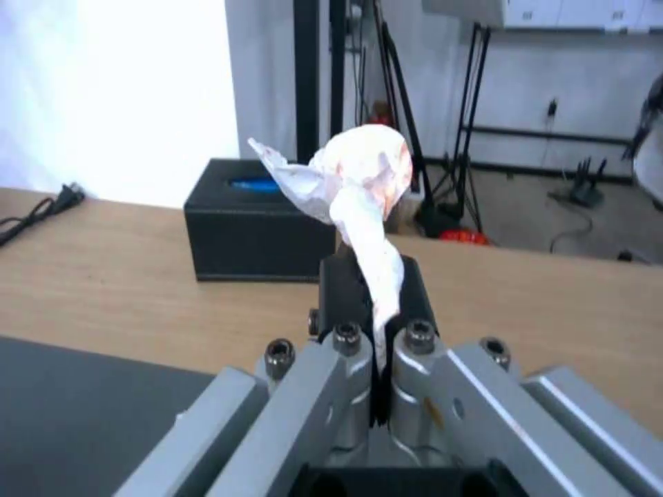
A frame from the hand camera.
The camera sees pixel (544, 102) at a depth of 2.425 metres.
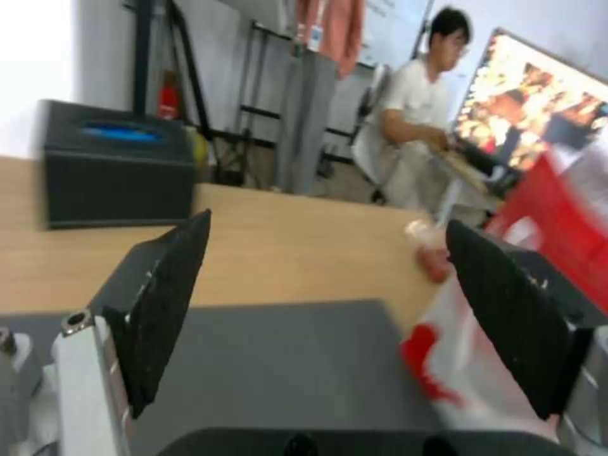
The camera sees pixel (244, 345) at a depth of 0.422 metres.
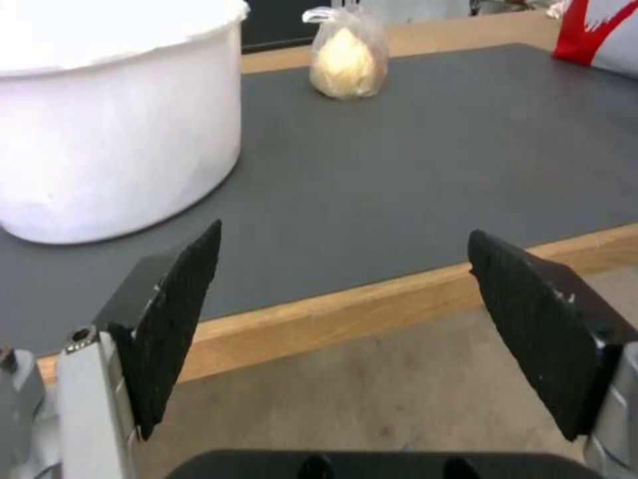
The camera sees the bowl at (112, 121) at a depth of 0.171 metres.
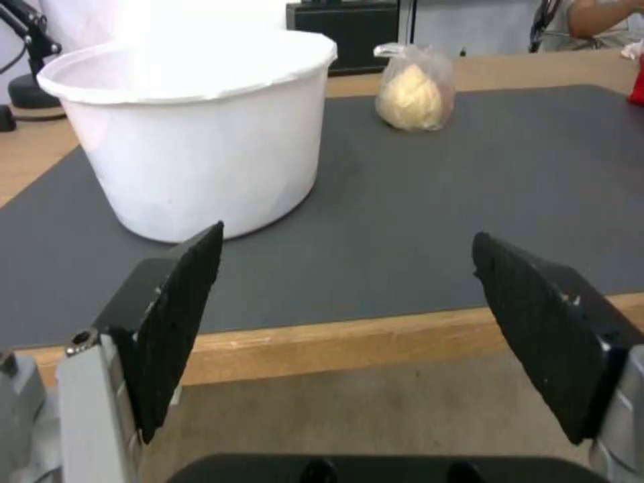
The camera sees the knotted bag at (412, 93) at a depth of 0.381 metres.
